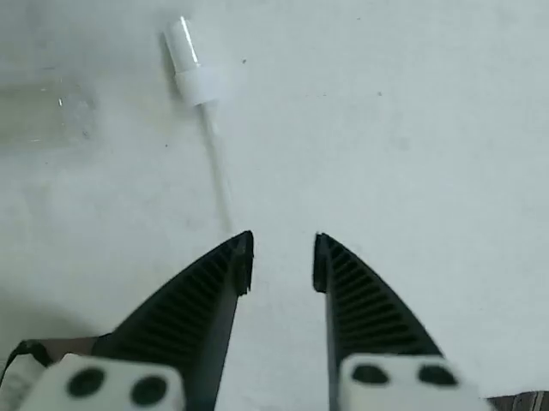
Input: Let me know the depth of the spot at pixel x=526, y=31.
Output: 22.6 centimetres.
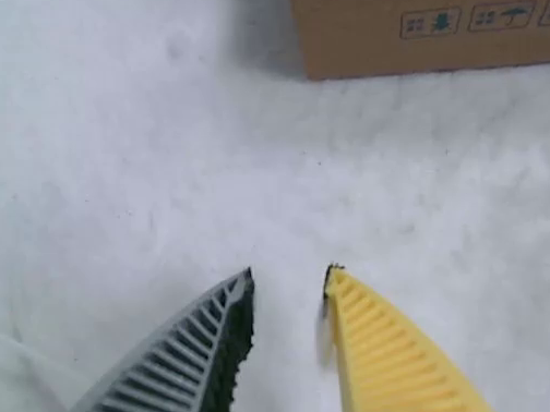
Input: Let me know the depth of the spot at pixel x=262, y=247.
Output: 17.4 centimetres.
